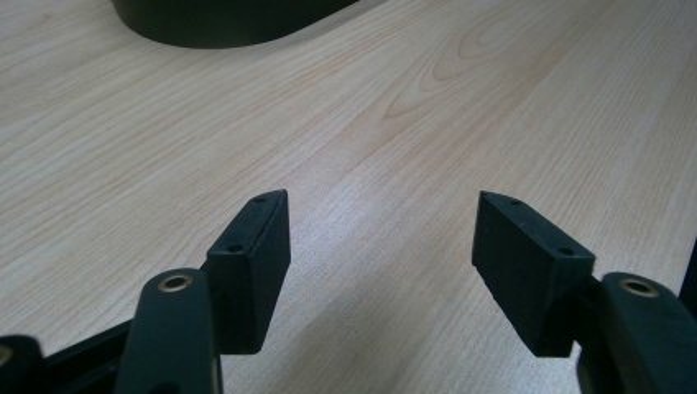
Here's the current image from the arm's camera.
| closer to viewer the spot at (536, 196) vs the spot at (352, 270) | the spot at (352, 270) |
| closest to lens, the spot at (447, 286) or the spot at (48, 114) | the spot at (447, 286) |
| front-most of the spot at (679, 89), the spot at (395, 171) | the spot at (395, 171) |
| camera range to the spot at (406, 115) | 18.6 centimeters |
